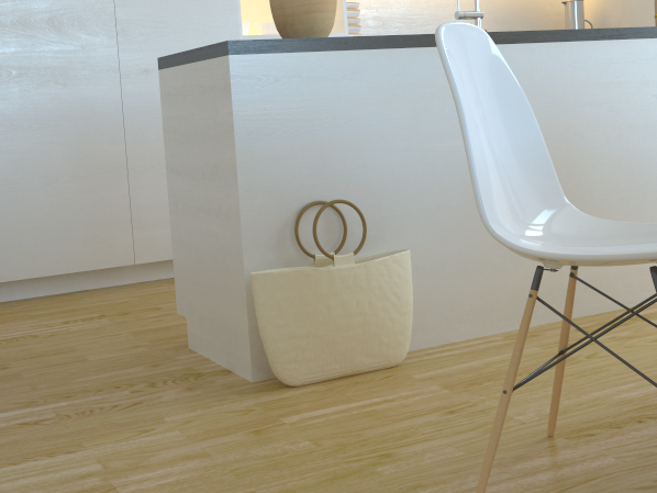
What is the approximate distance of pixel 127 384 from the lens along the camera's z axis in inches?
110

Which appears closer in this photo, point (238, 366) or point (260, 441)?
point (260, 441)

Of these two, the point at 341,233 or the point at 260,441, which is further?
the point at 341,233

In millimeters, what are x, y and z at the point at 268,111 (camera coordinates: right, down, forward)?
(-167, -376, 2682)

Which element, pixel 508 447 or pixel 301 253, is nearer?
pixel 508 447

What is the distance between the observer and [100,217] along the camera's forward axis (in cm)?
431

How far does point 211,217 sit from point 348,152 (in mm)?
450

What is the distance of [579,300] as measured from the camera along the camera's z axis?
329cm

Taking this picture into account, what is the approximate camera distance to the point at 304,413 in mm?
2440

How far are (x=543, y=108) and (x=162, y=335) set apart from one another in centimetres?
150

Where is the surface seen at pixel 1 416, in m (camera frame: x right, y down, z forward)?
(-0.86, 0.45, 2.55)

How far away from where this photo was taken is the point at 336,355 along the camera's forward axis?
2.69 m

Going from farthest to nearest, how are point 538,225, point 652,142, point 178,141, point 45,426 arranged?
point 652,142 → point 178,141 → point 45,426 → point 538,225

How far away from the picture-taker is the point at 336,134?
2792 millimetres

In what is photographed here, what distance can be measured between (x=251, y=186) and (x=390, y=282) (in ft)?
1.57

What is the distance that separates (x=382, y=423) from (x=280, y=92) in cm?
95

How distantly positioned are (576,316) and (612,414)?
1004 millimetres

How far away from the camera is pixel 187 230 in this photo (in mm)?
3065

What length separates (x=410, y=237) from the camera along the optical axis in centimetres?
294

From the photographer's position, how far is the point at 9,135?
4076 millimetres

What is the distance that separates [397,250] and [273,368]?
1.70 feet

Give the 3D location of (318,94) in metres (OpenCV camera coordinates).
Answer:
(-0.03, -0.43, 2.75)

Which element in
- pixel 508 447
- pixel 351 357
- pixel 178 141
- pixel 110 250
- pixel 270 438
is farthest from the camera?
pixel 110 250
